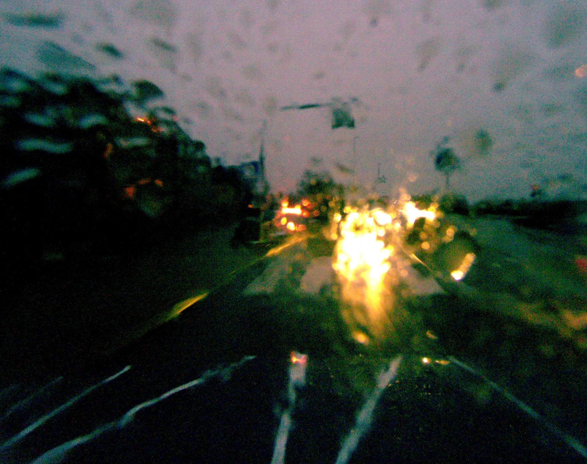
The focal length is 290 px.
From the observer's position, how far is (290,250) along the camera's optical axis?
469 inches

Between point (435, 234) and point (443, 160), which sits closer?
point (443, 160)

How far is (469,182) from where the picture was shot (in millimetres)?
9075

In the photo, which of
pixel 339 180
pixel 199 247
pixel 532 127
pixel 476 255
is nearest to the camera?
pixel 532 127

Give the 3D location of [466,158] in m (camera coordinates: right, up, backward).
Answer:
(5.57, 2.37, -9.01)

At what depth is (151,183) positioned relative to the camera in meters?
22.9

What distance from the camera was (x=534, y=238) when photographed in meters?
3.99

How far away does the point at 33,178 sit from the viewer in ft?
63.4

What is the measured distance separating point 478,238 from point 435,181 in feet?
7.35

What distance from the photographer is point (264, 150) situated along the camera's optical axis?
11652mm

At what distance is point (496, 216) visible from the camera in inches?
1573

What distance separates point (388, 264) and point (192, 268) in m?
5.44

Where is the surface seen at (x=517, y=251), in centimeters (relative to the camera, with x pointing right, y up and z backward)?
(323, -27, -413)

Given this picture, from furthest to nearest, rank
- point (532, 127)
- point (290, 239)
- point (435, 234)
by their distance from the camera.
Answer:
1. point (290, 239)
2. point (435, 234)
3. point (532, 127)

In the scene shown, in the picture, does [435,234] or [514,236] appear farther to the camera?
[435,234]

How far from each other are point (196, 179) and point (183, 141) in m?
5.56

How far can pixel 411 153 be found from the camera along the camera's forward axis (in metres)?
9.57

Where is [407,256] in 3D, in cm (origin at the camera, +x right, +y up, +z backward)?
(367, -77, -937)

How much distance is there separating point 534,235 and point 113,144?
2581cm

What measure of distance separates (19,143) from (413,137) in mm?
23879

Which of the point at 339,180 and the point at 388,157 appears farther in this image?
the point at 339,180

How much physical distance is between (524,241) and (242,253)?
8.39 m

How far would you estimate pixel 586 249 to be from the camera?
377cm
